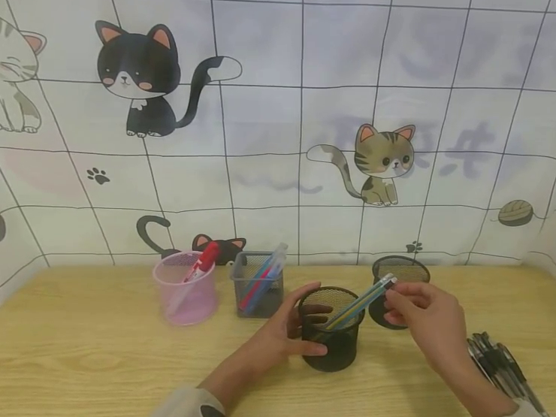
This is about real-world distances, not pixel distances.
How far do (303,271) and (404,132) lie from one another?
1.176 ft

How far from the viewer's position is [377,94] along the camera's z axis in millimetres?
537

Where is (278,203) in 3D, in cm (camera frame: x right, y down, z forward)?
(0.4, -1.0, 64.8)

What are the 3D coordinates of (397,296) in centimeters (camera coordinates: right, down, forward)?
(14.9, 12.1, 43.2)

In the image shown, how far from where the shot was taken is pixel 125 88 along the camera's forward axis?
51.9cm

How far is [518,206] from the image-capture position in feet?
2.02

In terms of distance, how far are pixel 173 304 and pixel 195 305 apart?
0.109ft

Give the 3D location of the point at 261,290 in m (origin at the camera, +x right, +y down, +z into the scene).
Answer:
(-0.024, 0.148, 0.594)

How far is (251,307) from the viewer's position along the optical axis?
0.59 m

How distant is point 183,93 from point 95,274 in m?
0.42

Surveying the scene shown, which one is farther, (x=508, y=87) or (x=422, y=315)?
(x=508, y=87)

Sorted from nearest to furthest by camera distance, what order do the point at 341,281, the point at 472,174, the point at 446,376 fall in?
1. the point at 446,376
2. the point at 472,174
3. the point at 341,281

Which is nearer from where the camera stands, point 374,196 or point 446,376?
point 446,376

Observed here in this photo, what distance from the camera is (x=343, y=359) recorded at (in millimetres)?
505

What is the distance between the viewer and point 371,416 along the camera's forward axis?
0.44 m

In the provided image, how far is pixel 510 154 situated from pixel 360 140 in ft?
0.87

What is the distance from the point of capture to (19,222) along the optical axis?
0.67 meters

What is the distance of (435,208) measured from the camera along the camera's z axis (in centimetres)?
64.3

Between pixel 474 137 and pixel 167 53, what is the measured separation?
1.637ft

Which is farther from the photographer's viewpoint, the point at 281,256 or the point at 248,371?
the point at 281,256

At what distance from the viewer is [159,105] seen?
0.54m

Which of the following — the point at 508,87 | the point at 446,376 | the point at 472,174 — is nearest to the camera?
the point at 446,376

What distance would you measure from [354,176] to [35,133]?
0.49m
